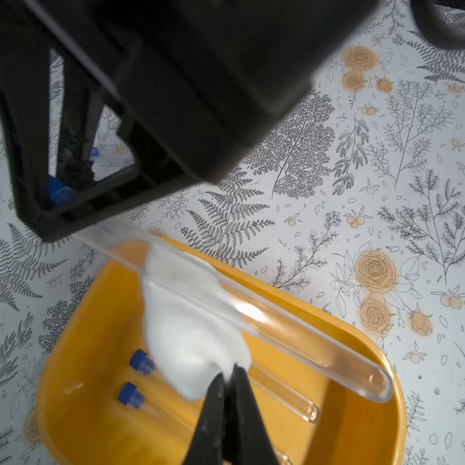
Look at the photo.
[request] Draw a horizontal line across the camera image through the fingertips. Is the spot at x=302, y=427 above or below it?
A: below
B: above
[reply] A: below
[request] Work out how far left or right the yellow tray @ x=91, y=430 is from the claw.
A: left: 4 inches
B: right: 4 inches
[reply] A: left: 4 inches
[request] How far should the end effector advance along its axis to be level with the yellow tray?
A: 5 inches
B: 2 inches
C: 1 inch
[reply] B: 2 inches
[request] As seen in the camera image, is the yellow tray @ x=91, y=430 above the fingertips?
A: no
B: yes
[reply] A: no
